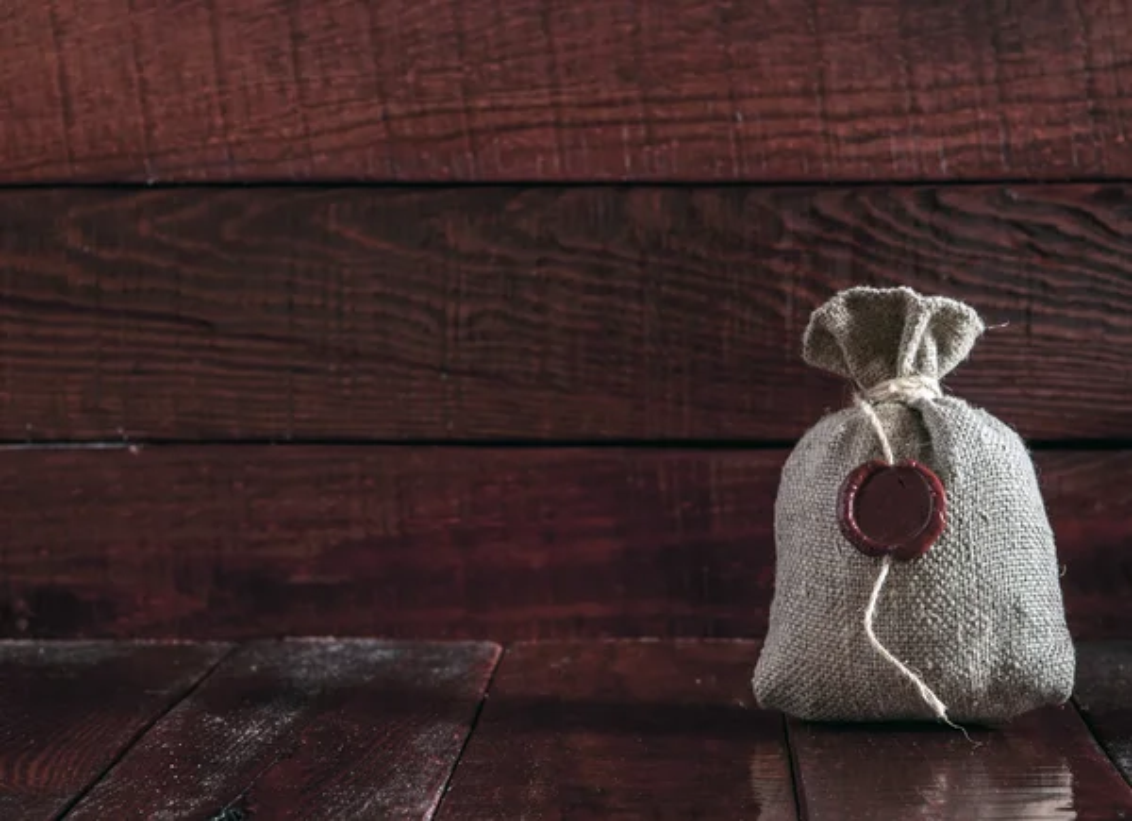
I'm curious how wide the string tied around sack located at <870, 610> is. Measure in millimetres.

2 mm

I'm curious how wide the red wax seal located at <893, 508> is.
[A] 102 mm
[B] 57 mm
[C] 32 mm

[C] 32 mm

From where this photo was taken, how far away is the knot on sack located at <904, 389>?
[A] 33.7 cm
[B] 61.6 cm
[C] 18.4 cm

[B] 61.6 cm

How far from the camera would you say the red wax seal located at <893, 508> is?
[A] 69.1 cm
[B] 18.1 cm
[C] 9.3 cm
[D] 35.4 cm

[A] 69.1 cm

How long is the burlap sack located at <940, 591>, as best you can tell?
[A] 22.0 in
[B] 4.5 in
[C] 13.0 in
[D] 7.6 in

[B] 4.5 in

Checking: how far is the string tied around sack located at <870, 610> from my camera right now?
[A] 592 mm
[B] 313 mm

[A] 592 mm

